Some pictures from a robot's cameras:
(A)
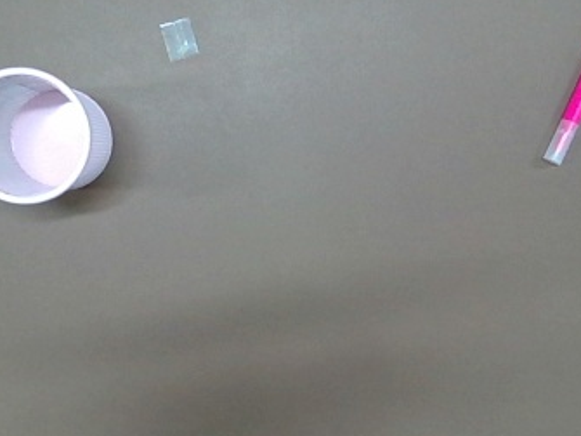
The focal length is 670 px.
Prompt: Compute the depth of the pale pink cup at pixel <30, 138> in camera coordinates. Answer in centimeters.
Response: 52.3

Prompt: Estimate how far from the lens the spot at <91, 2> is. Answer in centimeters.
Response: 52.6

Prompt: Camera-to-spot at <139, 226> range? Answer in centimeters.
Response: 54.6

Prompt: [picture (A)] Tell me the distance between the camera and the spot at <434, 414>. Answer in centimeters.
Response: 57.7

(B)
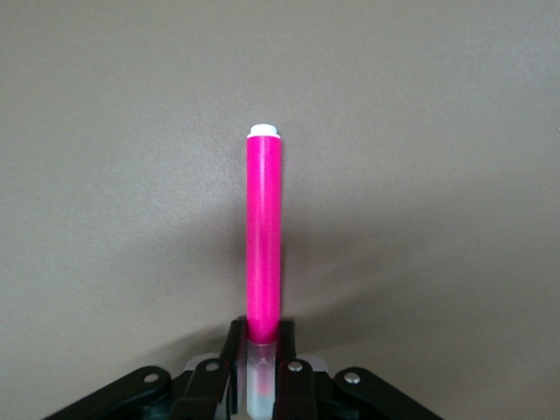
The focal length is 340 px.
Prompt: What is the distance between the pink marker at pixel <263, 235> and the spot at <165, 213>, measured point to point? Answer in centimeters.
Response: 4.9

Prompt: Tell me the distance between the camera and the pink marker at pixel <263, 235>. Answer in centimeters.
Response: 14.0

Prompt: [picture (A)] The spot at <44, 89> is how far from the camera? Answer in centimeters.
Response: 50.1

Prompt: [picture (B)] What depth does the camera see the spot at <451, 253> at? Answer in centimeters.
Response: 16.0

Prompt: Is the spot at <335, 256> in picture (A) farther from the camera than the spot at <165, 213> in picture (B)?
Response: Yep

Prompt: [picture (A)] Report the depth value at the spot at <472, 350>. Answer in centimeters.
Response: 57.4

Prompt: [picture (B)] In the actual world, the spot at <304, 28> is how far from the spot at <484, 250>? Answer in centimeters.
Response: 13.4

